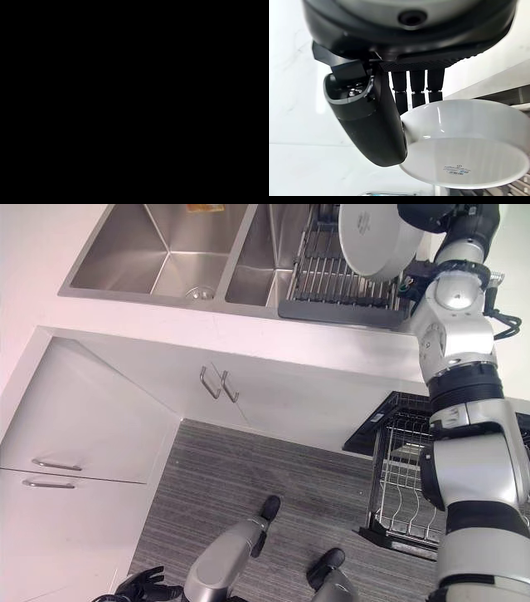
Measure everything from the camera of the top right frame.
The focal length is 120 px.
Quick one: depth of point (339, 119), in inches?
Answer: Its depth is about 2.5 inches.
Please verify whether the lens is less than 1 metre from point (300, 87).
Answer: Yes
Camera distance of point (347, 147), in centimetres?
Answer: Close to 47.6 centimetres.
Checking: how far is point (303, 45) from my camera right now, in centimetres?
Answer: 49.4 centimetres or so.
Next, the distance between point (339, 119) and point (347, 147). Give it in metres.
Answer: About 0.476 metres, straight-line.
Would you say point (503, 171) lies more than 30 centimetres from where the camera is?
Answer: No
